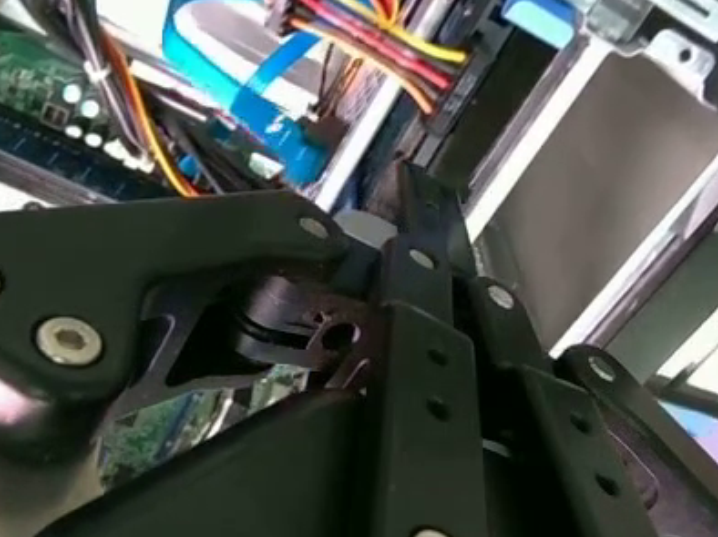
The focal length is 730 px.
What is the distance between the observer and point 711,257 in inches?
7.19

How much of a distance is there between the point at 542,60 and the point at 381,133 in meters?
0.04

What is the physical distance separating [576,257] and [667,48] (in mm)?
106

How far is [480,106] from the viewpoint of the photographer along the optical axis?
18.4cm

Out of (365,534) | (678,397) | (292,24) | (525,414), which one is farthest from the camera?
(678,397)

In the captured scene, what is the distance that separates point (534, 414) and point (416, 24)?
120 mm

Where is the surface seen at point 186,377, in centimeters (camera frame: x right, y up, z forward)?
(-2.7, -1.7, 11.3)

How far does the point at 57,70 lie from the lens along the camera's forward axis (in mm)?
316

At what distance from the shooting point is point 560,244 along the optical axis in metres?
0.28

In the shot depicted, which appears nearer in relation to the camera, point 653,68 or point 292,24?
point 292,24

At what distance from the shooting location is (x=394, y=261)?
0.12 m

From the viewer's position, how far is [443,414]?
0.289 ft

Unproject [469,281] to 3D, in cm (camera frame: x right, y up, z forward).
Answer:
(2.0, -0.2, 13.4)

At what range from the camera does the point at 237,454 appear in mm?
76

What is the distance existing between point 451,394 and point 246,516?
0.104 ft

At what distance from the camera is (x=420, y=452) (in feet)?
0.26

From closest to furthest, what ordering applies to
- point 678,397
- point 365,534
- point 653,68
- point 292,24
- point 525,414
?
point 365,534
point 525,414
point 292,24
point 653,68
point 678,397

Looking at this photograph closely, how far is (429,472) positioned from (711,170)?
13.7 cm

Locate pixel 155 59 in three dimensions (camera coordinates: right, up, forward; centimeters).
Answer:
(-9.3, 9.6, 32.8)

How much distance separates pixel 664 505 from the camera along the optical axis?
0.353 feet

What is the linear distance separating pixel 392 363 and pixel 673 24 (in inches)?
4.85

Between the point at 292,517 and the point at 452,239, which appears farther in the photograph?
the point at 452,239

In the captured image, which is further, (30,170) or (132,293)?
(30,170)
